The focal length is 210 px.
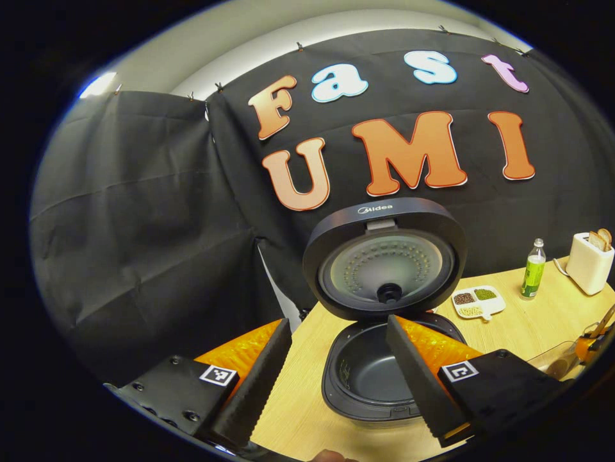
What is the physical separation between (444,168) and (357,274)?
55.1 cm

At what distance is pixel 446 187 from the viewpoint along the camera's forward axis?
0.559m

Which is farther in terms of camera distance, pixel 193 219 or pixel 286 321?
pixel 193 219

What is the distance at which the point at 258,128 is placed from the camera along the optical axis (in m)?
0.874

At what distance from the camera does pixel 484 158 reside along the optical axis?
45.1 cm

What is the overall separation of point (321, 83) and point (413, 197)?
80.7 cm

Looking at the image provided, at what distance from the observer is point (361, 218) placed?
21.3 centimetres

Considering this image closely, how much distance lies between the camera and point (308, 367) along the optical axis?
43.0 cm

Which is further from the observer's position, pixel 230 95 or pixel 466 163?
pixel 230 95

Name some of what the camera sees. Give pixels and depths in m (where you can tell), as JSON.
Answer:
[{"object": "worktop", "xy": [300, 410]}, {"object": "rice cooker", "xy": [384, 375], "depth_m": 0.284}]

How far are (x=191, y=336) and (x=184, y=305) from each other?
146 millimetres

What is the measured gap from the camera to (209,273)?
786mm

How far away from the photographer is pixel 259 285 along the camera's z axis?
108.5cm

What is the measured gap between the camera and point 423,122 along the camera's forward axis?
0.522m

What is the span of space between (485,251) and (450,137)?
482 mm

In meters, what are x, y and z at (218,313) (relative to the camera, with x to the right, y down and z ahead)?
(-0.400, 0.399, 0.765)

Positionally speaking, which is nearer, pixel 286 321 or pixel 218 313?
pixel 286 321

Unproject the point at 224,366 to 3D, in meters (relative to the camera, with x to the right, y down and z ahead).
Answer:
(-0.046, 0.078, 0.078)
